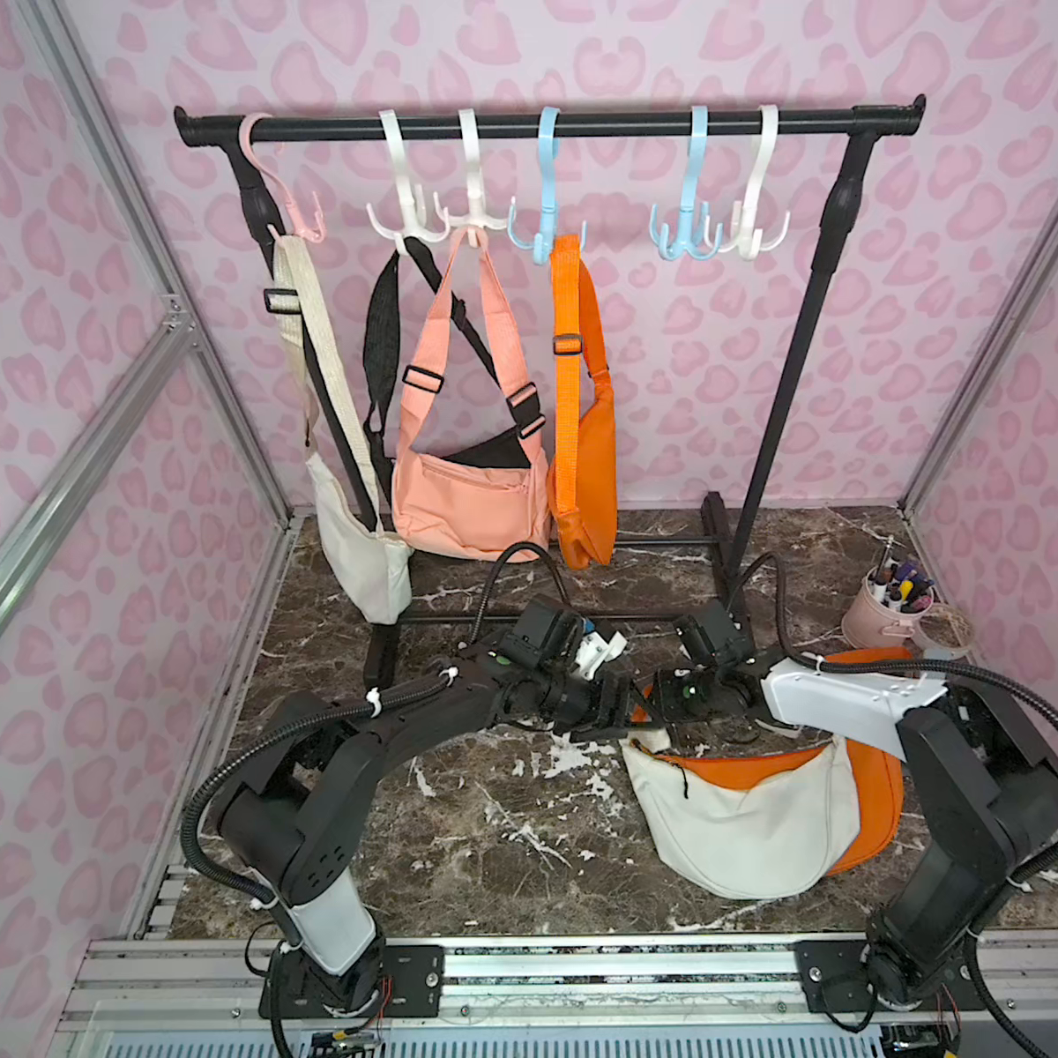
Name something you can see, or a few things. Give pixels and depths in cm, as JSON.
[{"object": "pink plastic hook", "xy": [245, 124], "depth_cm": 58.0}, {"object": "black garment rack", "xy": [234, 133], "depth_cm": 58.4}]
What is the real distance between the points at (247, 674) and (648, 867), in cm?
67.1
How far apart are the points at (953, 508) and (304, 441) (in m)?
1.069
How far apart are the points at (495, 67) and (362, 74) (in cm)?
15.4
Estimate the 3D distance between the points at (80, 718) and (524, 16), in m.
0.948
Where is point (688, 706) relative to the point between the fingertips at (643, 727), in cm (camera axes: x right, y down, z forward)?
5.8, -2.5, 0.8
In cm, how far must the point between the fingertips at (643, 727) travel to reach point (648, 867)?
17.6
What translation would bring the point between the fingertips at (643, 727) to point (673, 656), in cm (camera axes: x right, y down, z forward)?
7.1, -6.2, 19.7
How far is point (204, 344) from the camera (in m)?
0.975
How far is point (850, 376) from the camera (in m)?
1.063
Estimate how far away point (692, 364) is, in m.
1.046
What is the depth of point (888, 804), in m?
0.836
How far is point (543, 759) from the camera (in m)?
0.922
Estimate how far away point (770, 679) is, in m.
0.662
